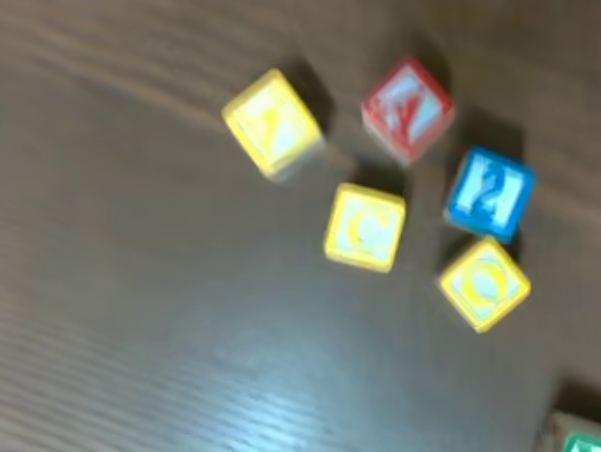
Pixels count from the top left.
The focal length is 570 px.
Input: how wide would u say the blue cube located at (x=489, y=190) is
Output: Around 0.031 m.
